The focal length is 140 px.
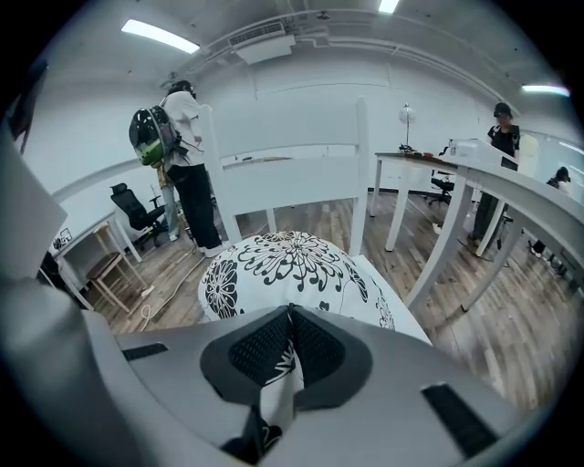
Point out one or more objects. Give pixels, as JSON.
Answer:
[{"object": "cushion", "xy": [284, 260]}]

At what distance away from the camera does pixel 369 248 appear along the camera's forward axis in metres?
1.06

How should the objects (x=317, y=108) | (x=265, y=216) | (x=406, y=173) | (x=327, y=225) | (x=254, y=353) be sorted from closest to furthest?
(x=254, y=353), (x=317, y=108), (x=406, y=173), (x=327, y=225), (x=265, y=216)

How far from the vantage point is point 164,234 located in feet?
5.76

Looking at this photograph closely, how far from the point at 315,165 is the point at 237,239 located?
235mm

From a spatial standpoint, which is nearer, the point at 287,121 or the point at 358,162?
the point at 287,121

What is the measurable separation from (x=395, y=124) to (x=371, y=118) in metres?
0.48

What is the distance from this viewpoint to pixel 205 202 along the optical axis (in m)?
0.99

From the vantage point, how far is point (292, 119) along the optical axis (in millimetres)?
202

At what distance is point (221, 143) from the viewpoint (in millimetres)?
203

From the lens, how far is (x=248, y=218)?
189.9cm

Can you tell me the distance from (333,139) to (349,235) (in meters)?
1.16

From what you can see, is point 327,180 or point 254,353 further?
point 327,180

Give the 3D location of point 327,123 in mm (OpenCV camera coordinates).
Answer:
(65, -206, 212)

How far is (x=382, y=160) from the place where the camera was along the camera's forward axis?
108.3 centimetres

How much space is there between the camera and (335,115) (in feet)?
0.68

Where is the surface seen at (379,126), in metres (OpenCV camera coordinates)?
(1.619, -2.000, 1.904)

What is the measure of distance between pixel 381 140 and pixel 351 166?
9.456 feet
